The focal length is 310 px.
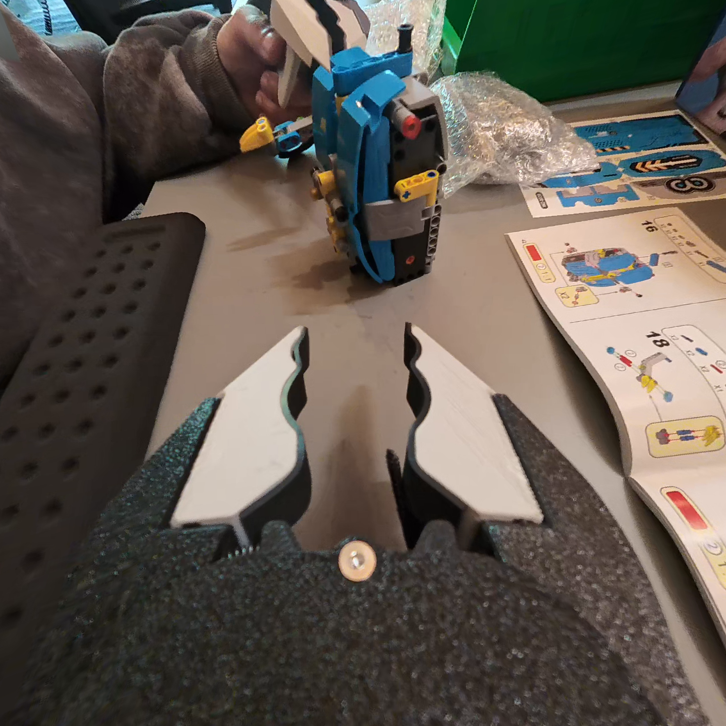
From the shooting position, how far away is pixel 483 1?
0.833 feet

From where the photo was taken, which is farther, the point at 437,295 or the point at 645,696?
the point at 437,295

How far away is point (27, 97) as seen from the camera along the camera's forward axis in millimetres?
254

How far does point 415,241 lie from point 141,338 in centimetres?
19.1

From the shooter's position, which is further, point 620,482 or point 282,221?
point 282,221

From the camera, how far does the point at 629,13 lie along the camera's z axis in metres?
0.271

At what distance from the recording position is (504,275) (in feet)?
0.751

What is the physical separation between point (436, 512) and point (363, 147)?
0.155 metres

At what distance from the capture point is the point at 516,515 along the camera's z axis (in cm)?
6.2

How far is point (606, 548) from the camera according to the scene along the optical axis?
2.26 inches

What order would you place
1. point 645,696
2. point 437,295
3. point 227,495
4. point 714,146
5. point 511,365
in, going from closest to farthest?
point 645,696 → point 227,495 → point 511,365 → point 437,295 → point 714,146

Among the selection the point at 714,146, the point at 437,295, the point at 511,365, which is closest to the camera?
the point at 511,365

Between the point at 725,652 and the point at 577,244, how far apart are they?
0.226 m

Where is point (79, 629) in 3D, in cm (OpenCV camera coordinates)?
(-4.3, 4.0, 4.8)

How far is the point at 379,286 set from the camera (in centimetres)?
23.5

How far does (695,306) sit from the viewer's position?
18.8 cm

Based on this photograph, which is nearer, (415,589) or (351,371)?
(415,589)

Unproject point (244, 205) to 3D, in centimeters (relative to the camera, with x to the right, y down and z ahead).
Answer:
(-11.5, -15.3, 30.1)

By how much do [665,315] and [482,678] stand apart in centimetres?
23.0

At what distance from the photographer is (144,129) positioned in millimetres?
311

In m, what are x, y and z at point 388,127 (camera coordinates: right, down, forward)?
(0.011, -0.105, 0.139)

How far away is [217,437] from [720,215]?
36.1 cm

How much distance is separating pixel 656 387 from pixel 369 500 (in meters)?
0.157
